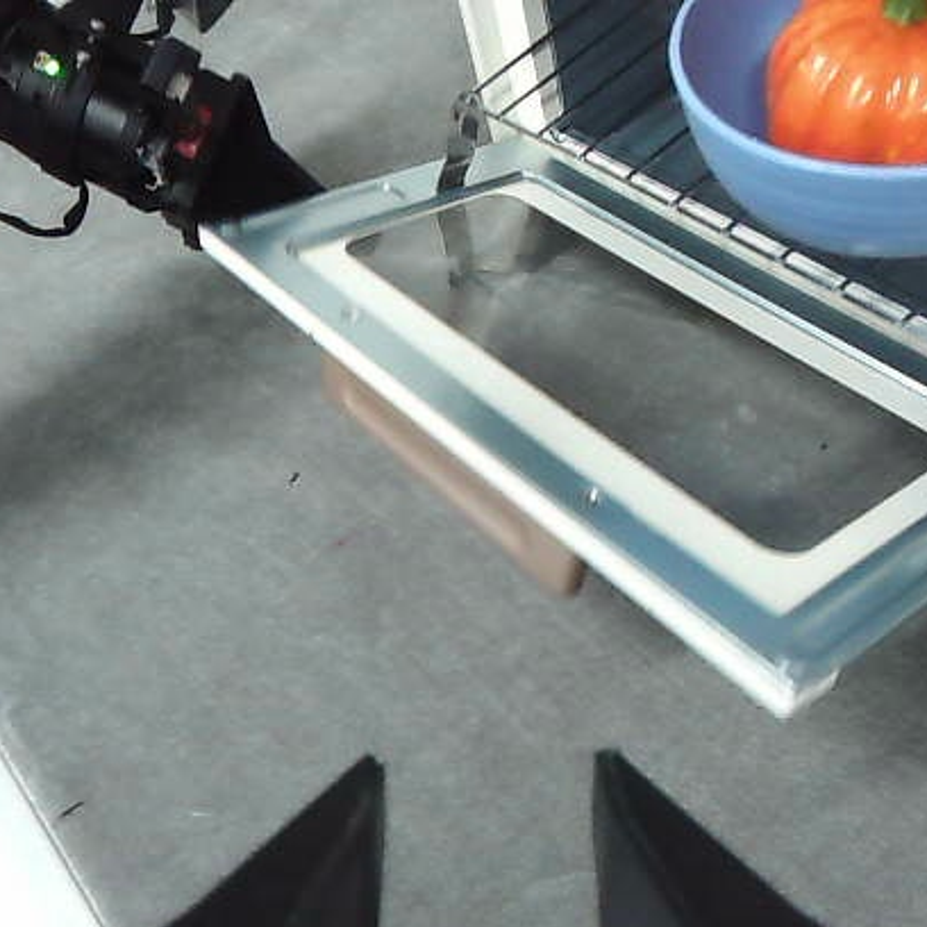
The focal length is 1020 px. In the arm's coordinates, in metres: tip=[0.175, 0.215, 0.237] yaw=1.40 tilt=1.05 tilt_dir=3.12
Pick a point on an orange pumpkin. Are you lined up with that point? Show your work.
Orange pumpkin: pixel (909, 73)
Where the gripper would land if lowered straight down: below the image
Offset right in the image ~ 0.106 m
Offset up in the image ~ 0.226 m
Image right, in the arm's axes = (cos(yaw), sin(yaw)) = (cos(1.40), sin(1.40)) = (0.170, 0.985)
Image up, in the arm's axes = (-sin(yaw), cos(yaw)) = (-0.985, 0.170)
Move = offset right * image right + offset up * image up = 0.106 * (0.170, 0.985) + 0.226 * (-0.985, 0.170) = (-0.205, 0.143) m
Goal = tip + move = (0.175, 0.215) + (-0.205, 0.143) = (-0.030, 0.358) m
Distance to move = sqrt((-0.205)**2 + 0.143**2) = 0.250 m
Lined up (within 0.02 m)? 0.250 >= 0.02, so no
